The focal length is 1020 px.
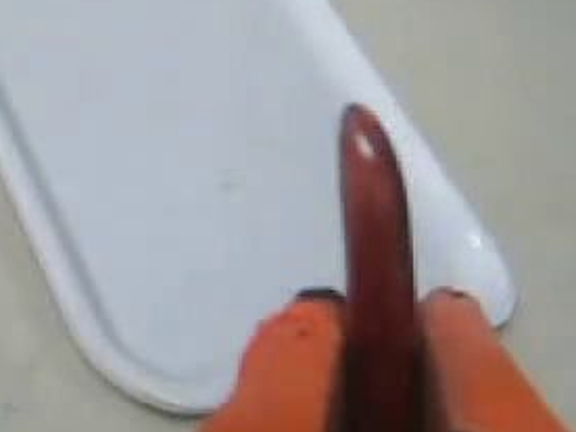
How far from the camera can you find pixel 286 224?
1.147ft

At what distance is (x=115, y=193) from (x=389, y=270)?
21.9 cm

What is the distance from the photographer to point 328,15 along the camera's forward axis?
0.44 meters

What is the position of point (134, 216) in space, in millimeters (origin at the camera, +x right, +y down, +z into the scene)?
(-45, 0, 310)

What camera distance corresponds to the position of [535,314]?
40.6 cm

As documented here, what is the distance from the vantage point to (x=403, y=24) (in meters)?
0.51

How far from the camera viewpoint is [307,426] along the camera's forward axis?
86mm

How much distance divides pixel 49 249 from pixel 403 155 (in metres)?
0.18

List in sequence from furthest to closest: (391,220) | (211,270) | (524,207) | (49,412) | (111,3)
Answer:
1. (524,207)
2. (111,3)
3. (211,270)
4. (49,412)
5. (391,220)

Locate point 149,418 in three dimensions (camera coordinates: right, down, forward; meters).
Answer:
(-0.034, 0.050, 0.271)

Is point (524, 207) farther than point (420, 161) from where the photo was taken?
Yes

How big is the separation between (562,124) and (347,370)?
1.537 ft

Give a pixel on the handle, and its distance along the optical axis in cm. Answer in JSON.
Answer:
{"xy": [380, 326], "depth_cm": 10.2}

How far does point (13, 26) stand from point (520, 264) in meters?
0.22

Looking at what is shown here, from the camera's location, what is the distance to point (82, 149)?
0.32m

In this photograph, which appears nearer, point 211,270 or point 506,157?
point 211,270

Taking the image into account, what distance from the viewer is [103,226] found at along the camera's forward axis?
30.1 centimetres

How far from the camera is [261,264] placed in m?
0.33
